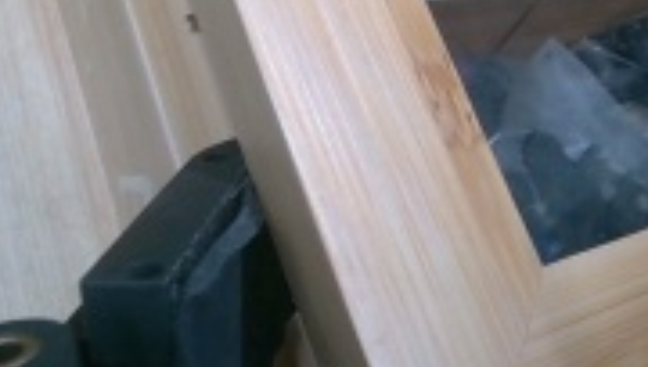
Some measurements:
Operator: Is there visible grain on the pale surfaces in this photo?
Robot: Yes, there is
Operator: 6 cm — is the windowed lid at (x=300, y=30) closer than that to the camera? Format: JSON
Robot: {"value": false}
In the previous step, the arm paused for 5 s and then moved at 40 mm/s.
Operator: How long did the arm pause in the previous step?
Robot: 5 s
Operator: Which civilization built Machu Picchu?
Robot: The Inca
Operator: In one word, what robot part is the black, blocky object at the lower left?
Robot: Gripper
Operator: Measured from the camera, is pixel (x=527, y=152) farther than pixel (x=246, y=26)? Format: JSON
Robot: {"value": true}
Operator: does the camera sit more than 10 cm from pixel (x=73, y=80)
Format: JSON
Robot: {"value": true}
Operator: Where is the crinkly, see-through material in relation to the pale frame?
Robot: Under the frame's opening
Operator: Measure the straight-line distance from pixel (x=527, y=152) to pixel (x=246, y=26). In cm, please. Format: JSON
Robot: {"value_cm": 7.8}
